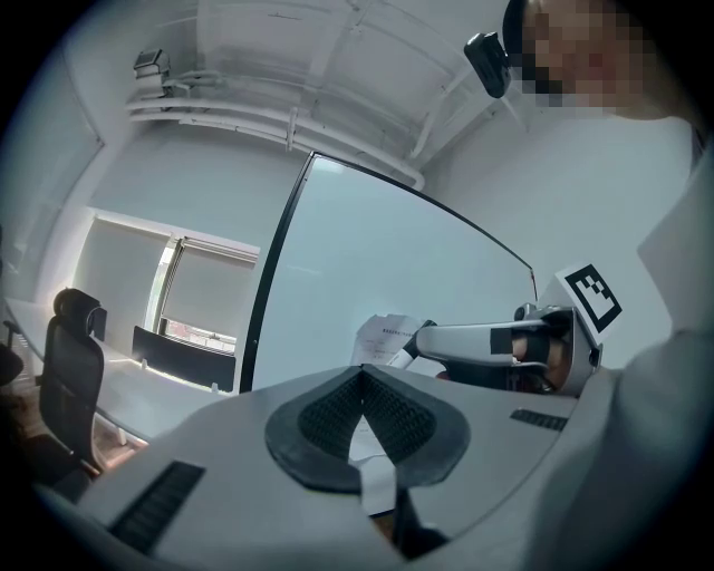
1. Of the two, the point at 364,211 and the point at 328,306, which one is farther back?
The point at 364,211
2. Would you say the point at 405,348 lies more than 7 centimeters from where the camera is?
Yes
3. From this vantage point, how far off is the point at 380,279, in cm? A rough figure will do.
34 centimeters
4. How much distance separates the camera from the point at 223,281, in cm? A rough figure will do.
112 centimeters
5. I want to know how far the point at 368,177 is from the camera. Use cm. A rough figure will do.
40 centimeters
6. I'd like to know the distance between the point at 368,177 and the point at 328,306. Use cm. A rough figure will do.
34 centimeters
